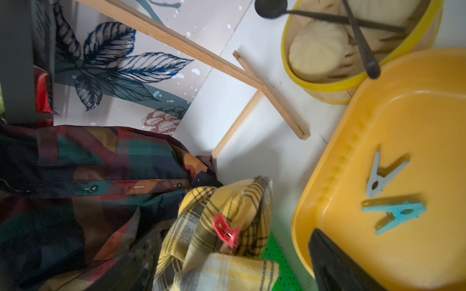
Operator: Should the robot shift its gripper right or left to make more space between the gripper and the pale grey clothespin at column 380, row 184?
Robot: Left.
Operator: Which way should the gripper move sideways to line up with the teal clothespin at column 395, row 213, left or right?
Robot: Right.
